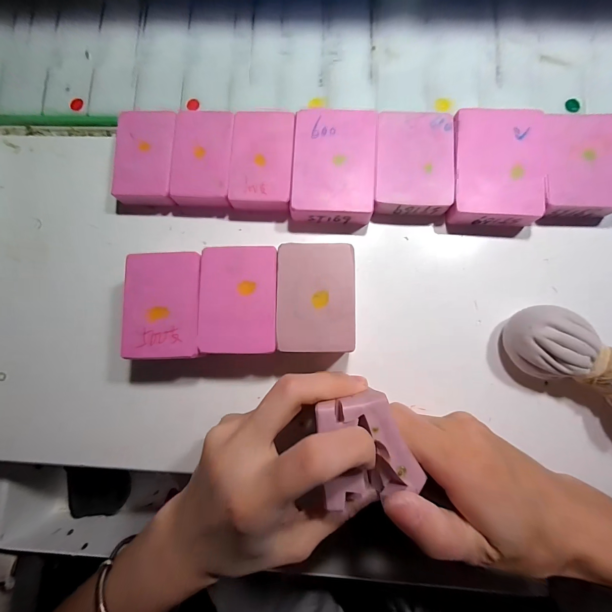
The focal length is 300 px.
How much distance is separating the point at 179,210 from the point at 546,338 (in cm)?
26.6

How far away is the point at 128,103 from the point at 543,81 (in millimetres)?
320

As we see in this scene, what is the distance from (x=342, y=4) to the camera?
9.49 inches

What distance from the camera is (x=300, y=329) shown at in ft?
0.606

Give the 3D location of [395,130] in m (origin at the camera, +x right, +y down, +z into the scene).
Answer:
(0.063, -0.123, 0.210)

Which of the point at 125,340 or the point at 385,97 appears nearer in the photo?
the point at 125,340

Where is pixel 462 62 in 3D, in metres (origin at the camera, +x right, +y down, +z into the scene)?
(0.120, -0.186, 0.230)

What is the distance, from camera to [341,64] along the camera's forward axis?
0.771 feet

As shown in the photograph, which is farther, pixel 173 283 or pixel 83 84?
pixel 83 84

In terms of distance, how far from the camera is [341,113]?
0.215 meters

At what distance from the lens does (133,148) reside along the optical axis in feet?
0.723

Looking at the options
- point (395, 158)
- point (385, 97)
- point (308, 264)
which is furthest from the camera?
point (385, 97)

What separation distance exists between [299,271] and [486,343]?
0.141 metres

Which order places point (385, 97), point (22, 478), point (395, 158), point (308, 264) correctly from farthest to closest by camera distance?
point (22, 478) → point (385, 97) → point (395, 158) → point (308, 264)

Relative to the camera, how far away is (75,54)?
0.247 metres

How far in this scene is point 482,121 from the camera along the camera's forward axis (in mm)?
210

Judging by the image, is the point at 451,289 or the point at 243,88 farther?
the point at 243,88

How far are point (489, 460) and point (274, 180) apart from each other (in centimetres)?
20.5

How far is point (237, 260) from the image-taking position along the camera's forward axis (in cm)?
19.3

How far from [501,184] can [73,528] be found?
45.6 centimetres

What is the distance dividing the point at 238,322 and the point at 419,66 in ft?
0.783

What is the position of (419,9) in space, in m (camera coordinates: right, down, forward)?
(0.089, -0.233, 0.236)

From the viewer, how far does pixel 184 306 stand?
190 millimetres
